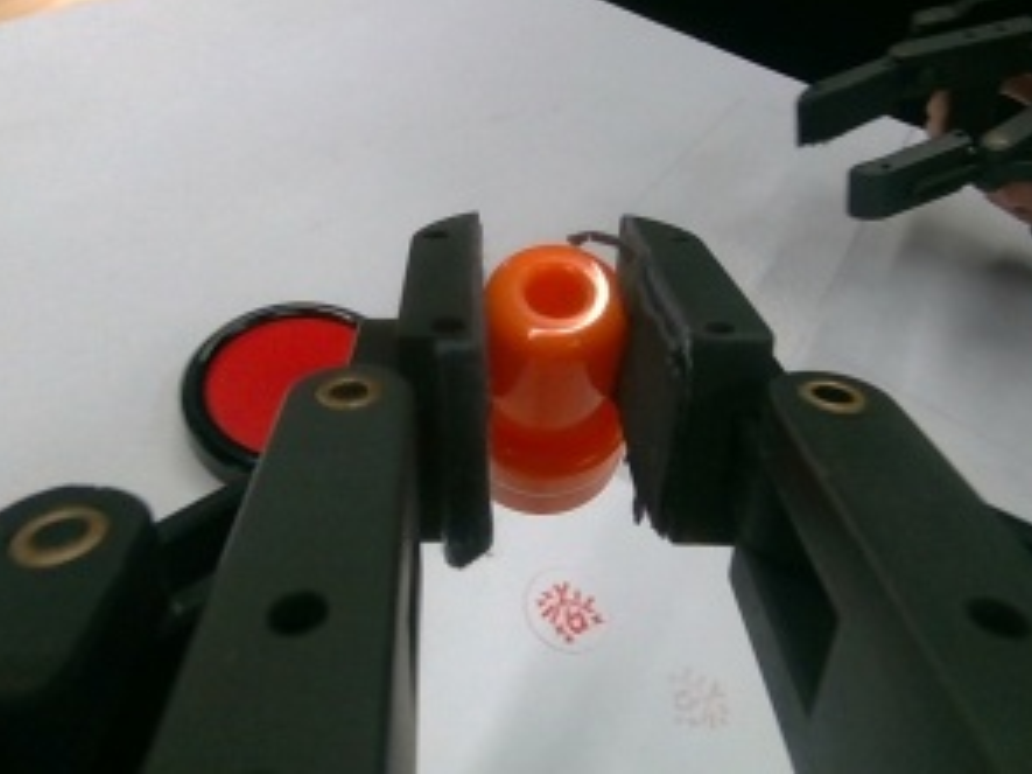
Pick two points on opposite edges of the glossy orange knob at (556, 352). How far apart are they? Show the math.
True size ≈ 3.9 cm
Opposite edges: (556, 246), (556, 509)
Apparent size = 509 - 246 = 263 px
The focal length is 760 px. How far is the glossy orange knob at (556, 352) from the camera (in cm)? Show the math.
Depth = focal length · true size / apparent size = 760 · 3.9 / 263 = 11.3 cm
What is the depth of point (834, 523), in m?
0.062
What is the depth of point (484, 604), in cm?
19.7
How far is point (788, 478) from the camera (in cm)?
7.2
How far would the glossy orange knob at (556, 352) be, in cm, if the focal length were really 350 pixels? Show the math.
Depth = focal length · true size / apparent size = 350 · 3.9 / 263 = 5.2 cm
